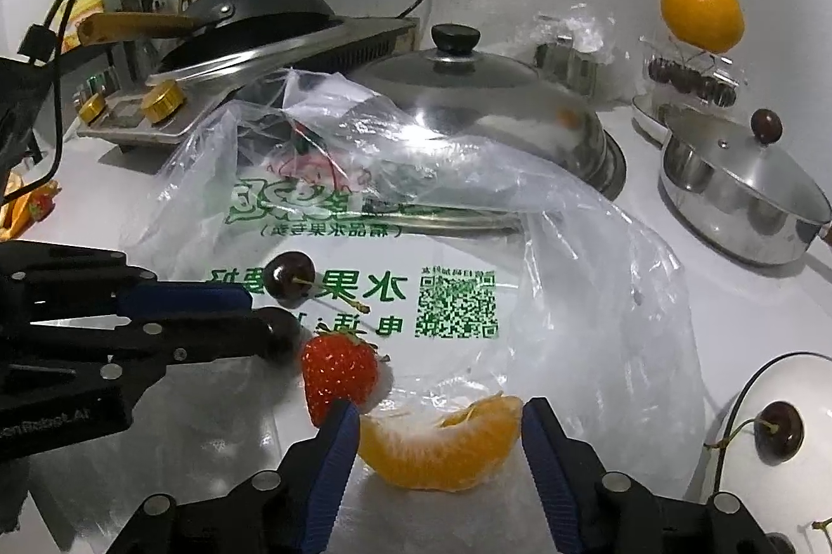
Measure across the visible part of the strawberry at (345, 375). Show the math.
Physical size ≈ 3.0 cm
Edges: (303, 382), (377, 370)
Size in pixels = √((377 − 303)² + (382 − 370)²) = 75 px
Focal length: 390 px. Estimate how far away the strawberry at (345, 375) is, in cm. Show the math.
Distance from the camera = focal length × physical size ÷ size in pixels = 390 × 3.0 ÷ 75 = 15.6 cm
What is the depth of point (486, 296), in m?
0.205
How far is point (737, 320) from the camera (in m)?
0.198
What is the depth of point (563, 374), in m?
0.154
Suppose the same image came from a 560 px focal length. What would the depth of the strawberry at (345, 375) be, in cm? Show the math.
Distance from the camera = focal length × physical size ÷ size in pixels = 560 × 3.0 ÷ 75 = 22.4 cm
